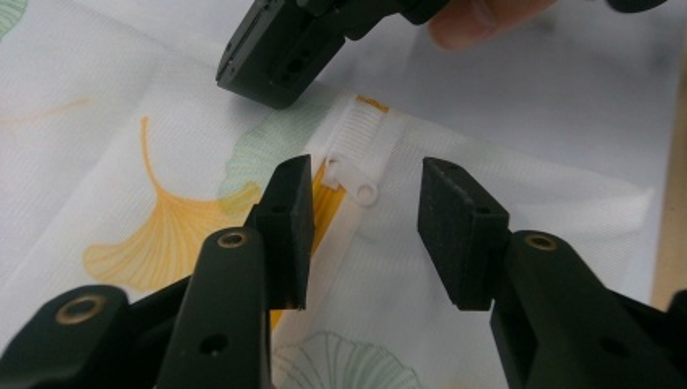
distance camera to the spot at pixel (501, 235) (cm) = 7
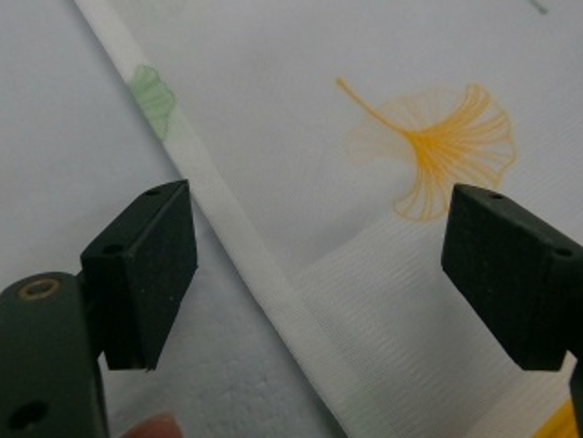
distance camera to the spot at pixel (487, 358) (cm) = 12
